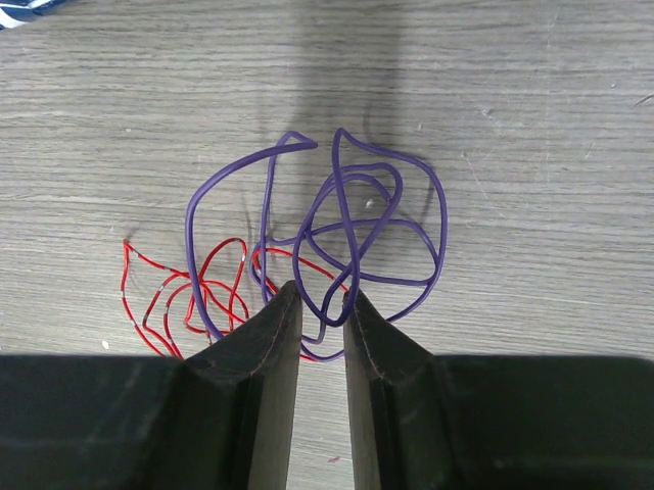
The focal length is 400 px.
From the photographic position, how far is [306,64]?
124 millimetres

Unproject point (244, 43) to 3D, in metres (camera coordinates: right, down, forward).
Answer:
(-0.026, -0.063, 0.123)

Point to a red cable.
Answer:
(165, 296)

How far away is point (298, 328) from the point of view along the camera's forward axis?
13.1 centimetres

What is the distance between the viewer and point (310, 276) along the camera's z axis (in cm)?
16.8

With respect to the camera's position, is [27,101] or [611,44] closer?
[611,44]

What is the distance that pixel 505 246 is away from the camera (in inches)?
5.75

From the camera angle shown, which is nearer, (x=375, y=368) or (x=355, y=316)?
(x=375, y=368)

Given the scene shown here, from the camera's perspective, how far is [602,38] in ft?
0.35

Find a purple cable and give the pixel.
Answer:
(439,218)

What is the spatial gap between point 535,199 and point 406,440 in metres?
0.11

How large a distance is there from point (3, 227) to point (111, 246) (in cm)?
5.5

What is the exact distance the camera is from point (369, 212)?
14.8cm

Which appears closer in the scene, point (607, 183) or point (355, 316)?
point (355, 316)

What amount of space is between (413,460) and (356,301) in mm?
74

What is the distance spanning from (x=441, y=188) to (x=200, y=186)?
90mm

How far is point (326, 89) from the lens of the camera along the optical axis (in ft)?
0.42

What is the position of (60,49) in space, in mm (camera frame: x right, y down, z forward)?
(-91, -66, 134)

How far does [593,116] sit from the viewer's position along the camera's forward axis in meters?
0.12
